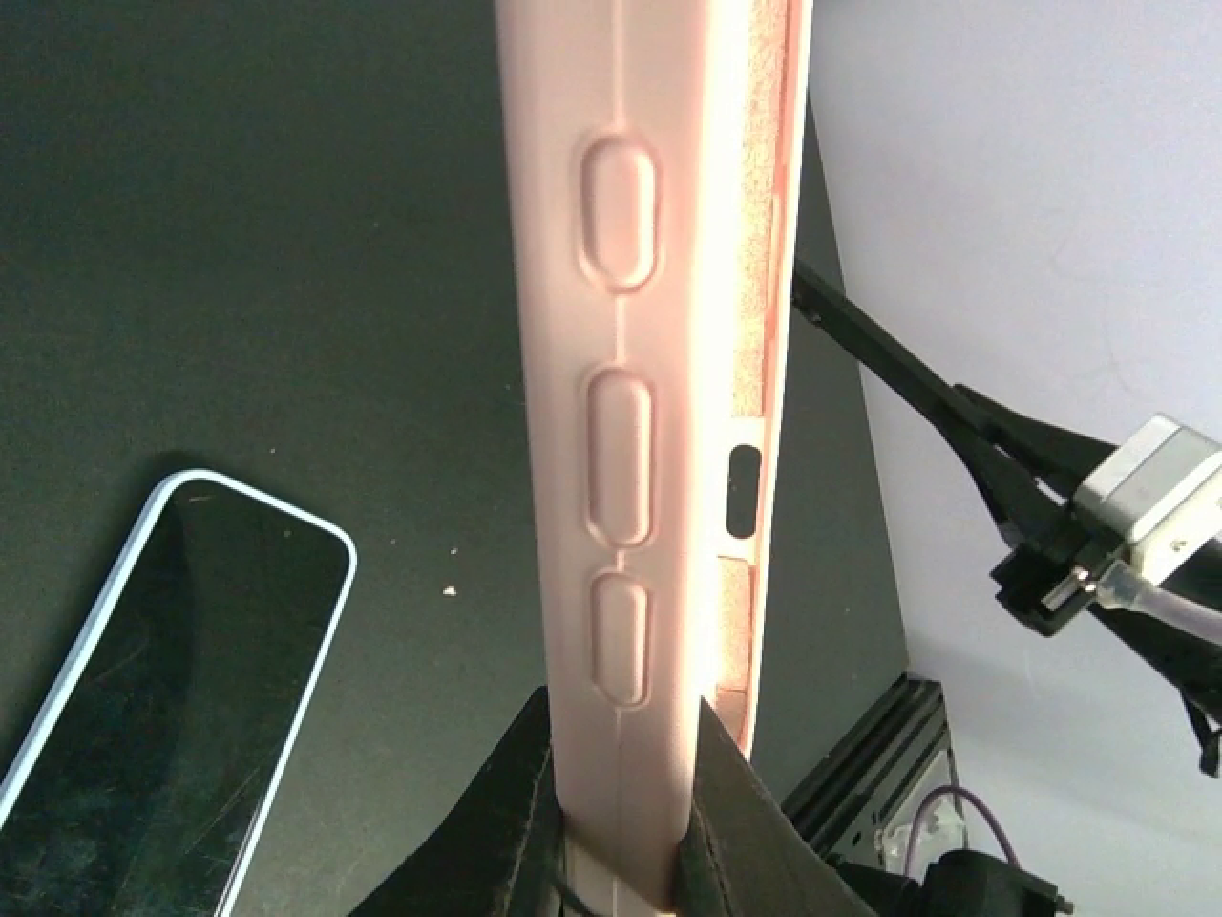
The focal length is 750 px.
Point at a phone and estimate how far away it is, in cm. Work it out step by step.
Pixel: (138, 788)
Opposite edges: (60, 674), (285, 758)
Apparent span = √((285 − 60)² + (758 − 674)²) = 240 px
Actual span ≈ 7.6 cm
Distance from the camera = focal length × actual span ÷ apparent span = 750 × 7.6 ÷ 240 = 23.8 cm
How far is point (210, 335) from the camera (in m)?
0.27
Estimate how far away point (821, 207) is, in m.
0.70
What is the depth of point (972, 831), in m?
0.78
